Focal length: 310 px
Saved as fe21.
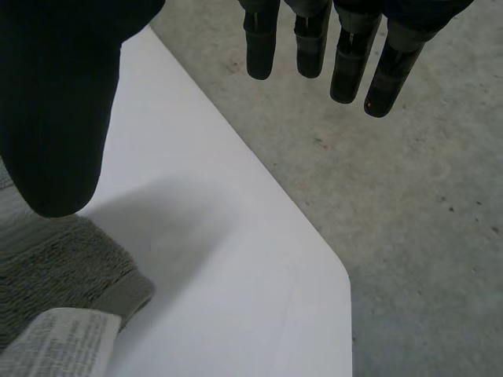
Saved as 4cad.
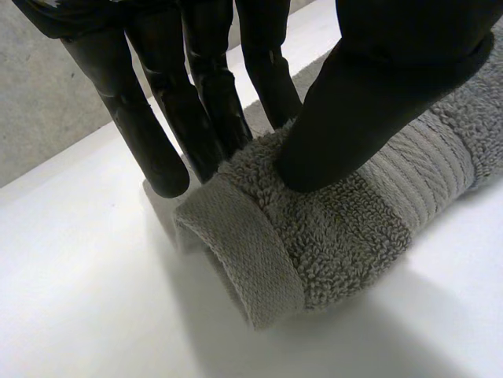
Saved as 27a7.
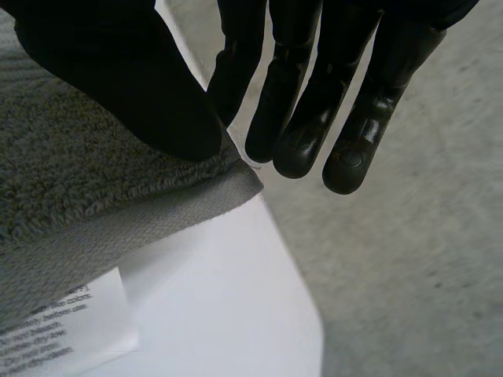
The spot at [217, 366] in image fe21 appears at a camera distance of twenty-three centimetres.
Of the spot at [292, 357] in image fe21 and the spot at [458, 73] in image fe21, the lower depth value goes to the spot at [292, 357] in image fe21.
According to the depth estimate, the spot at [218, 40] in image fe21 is fifty-five centimetres from the camera.
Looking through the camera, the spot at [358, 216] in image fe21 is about fifty-seven centimetres away.
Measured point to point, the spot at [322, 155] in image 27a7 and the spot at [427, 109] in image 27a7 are seventeen centimetres apart.
